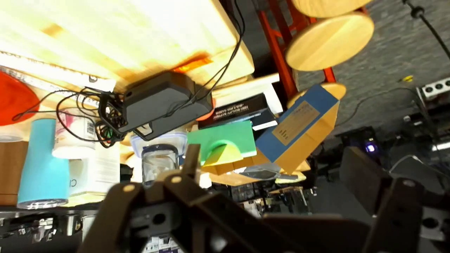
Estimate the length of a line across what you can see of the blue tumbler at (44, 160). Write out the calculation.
Actual span ≈ 18.4 cm
Endpoints: (42, 208), (46, 118)
Span in the image = √((46 - 42)² + (208 - 118)²) = 90 px
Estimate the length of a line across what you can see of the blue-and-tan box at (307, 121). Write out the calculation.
Actual span ≈ 23.4 cm
Endpoints: (270, 160), (332, 96)
Span in the image = √((332 - 270)² + (160 - 96)²) = 89 px
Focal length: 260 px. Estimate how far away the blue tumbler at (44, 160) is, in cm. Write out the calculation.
Distance from the camera = focal length × actual span / span in the image = 260 × 18.4 / 90 = 53.2 cm
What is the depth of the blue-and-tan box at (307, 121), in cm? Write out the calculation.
Distance from the camera = focal length × actual span / span in the image = 260 × 23.4 / 89 = 68.4 cm
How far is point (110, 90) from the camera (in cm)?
47.2
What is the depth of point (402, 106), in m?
3.67
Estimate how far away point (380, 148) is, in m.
4.51
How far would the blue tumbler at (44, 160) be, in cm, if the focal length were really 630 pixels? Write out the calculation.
Distance from the camera = focal length × actual span / span in the image = 630 × 18.4 / 90 = 128.8 cm
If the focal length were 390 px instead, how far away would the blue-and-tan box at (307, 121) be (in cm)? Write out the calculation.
Distance from the camera = focal length × actual span / span in the image = 390 × 23.4 / 89 = 102.5 cm
